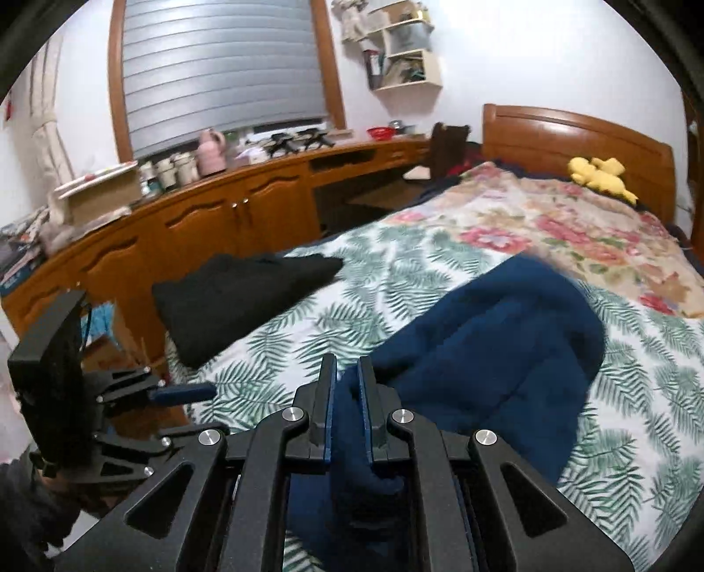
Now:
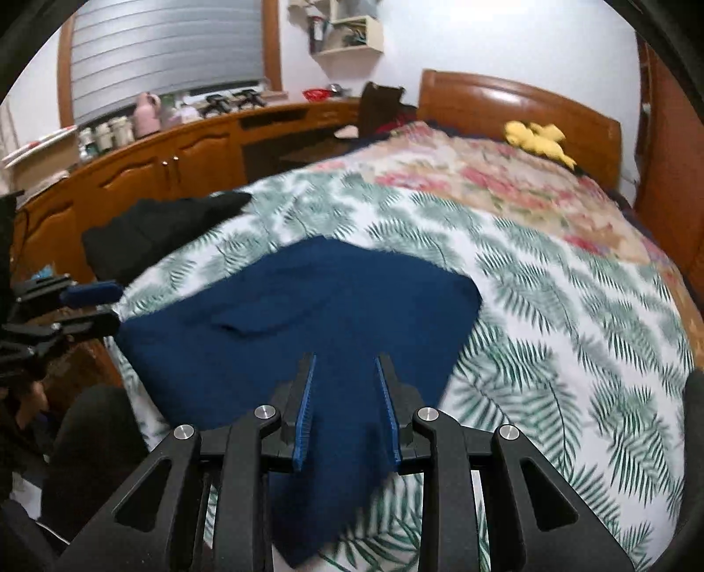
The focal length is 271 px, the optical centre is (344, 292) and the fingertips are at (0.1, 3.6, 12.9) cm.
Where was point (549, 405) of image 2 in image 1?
[622, 488]
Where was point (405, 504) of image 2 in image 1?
out of view
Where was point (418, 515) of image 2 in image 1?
out of view
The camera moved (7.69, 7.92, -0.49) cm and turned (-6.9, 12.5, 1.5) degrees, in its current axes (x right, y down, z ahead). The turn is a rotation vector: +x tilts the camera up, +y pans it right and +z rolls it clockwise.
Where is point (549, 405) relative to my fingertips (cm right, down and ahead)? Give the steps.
Match in image 1: (622, 488)
Lens distortion: too large to triangulate
Depth ≈ 20.0 cm
Right of the camera ≈ 21.0 cm
Down from the camera ≈ 11.6 cm
Offset = (right, down, depth) - fingertips = (21.0, 11.6, 20.0) - (0.1, 3.6, 12.9) = (20.9, 8.0, 7.1) cm
Would the fingertips close on that exact spot? no
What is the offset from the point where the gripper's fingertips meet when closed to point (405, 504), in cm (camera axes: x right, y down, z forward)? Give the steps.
Match in image 1: out of view, so can't triangulate
Depth ≈ 14.7 cm
Right of the camera ≈ 4.4 cm
Down from the camera ≈ 15.3 cm
Offset = (right, down, depth) - fingertips = (4.4, 15.3, 14.7) - (0.1, 3.6, 12.9) = (4.3, 11.7, 1.8) cm
Would the fingertips close on that exact spot? no
